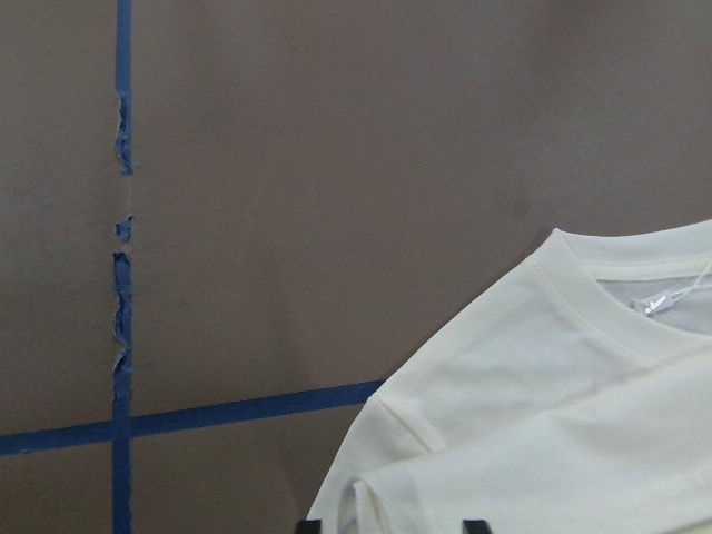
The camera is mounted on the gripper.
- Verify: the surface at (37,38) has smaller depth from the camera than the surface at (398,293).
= nope
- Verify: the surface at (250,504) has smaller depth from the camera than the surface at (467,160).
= yep
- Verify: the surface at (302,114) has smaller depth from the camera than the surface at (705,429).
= nope
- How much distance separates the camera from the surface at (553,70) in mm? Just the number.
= 311
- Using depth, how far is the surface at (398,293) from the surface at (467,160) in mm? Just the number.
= 88
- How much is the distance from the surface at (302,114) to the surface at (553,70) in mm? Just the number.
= 153
